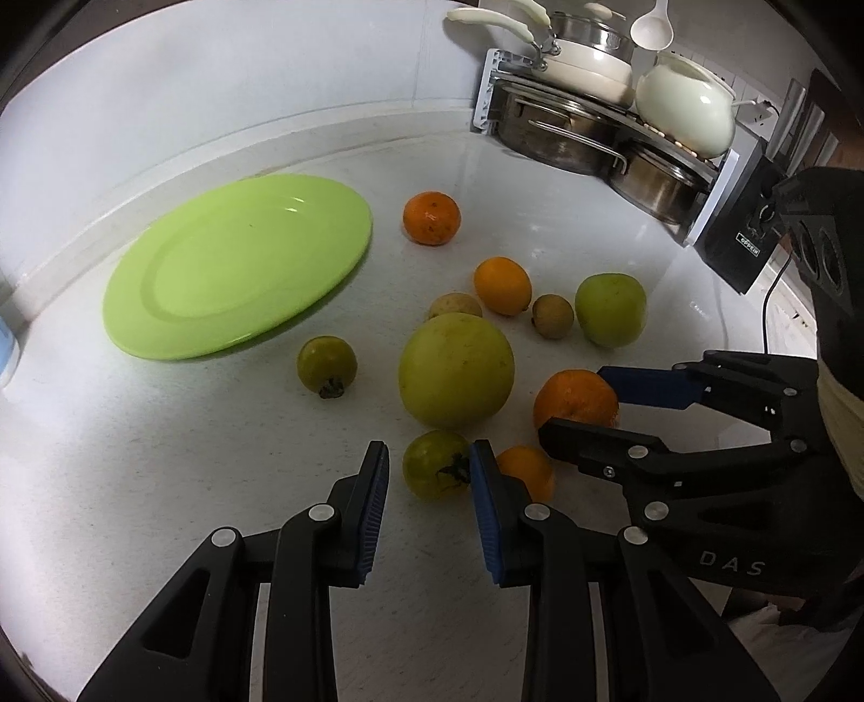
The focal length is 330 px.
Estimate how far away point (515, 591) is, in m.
0.11
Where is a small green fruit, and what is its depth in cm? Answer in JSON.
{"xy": [436, 465], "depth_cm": 11.8}
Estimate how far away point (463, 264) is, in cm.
23.0
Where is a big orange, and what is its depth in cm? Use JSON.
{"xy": [575, 397], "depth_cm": 13.2}
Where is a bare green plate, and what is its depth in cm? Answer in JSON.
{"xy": [238, 270], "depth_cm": 19.7}
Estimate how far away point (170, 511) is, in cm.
11.0
